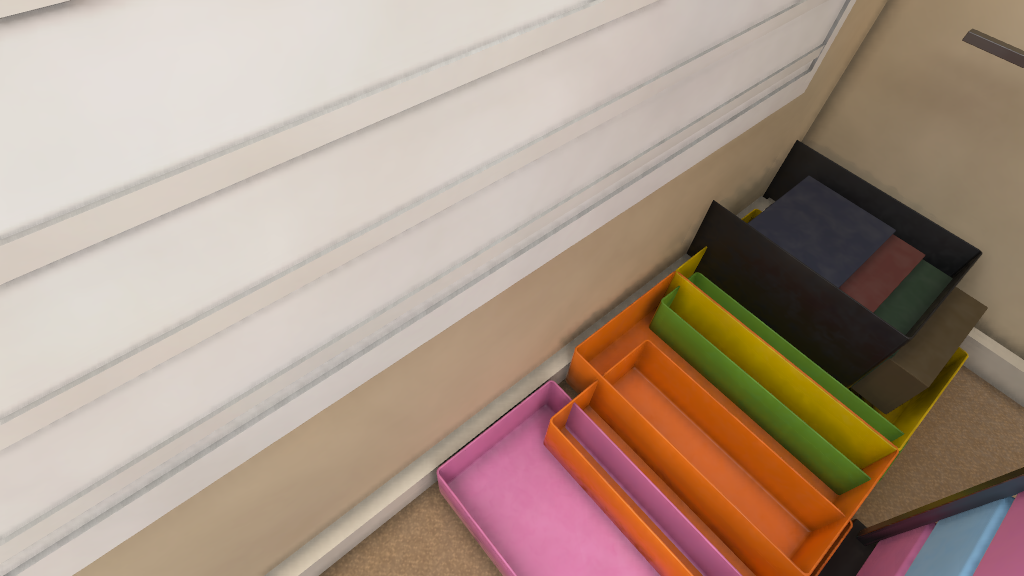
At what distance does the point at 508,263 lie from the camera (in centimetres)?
72.7

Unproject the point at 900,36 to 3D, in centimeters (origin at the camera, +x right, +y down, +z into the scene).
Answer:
(91.3, -59.1, 127.4)

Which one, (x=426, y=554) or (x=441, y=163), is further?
(x=426, y=554)

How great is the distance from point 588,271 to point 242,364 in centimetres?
72.9

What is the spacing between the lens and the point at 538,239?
0.753 m

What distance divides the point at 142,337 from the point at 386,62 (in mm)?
279

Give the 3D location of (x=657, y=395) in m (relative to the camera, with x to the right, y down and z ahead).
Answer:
(0.367, 0.271, 1.367)

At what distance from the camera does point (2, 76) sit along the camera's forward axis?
26.0cm

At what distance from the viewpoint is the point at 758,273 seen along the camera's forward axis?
137.9 centimetres

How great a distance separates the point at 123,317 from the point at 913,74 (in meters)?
1.620

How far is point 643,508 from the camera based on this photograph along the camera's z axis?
120.1 centimetres

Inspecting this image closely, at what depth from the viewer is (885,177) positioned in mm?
1459

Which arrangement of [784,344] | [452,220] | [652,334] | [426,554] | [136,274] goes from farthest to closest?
[652,334], [784,344], [426,554], [452,220], [136,274]

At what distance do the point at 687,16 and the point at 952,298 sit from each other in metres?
1.182

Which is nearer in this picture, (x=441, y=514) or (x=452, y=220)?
(x=452, y=220)

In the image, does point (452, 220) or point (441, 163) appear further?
point (452, 220)

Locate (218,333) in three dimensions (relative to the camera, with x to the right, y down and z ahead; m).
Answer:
(-0.252, 0.039, 0.465)

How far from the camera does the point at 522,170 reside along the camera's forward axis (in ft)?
2.017

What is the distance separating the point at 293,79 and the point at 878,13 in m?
1.453

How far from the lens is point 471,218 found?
1.999 feet

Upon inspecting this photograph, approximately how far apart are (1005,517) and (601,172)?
0.784m

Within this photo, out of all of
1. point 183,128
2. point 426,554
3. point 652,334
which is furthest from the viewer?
point 652,334

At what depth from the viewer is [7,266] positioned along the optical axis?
31.2 cm
